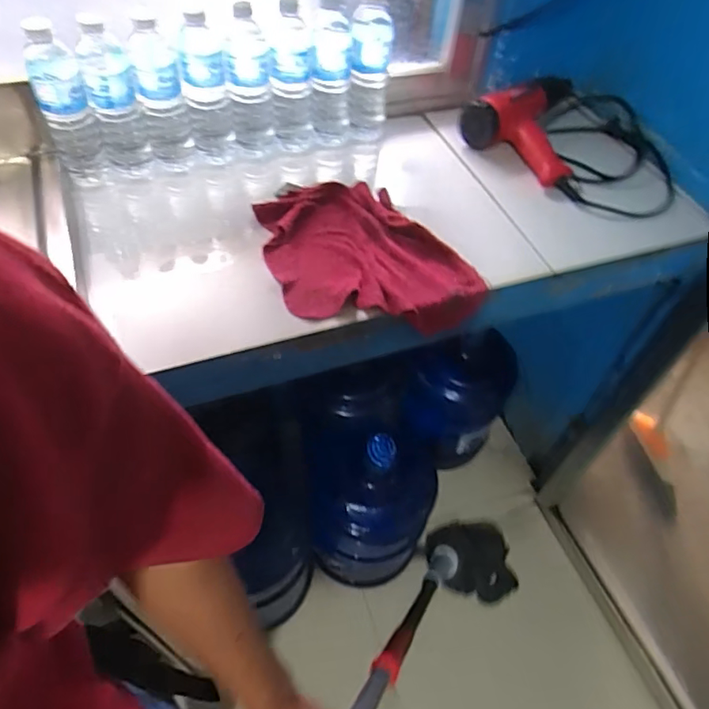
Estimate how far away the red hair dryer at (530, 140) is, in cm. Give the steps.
Opposite edges: (470, 101), (674, 202)
Physical size ~ 35.7 cm
Size in the image = sqrt((674 - 470)**2 + (202 - 101)**2) = 228 px
Focal length ~ 540 px
Distance = focal length * physical size / size in the image = 540 * 35.7 / 228 = 84.6 cm
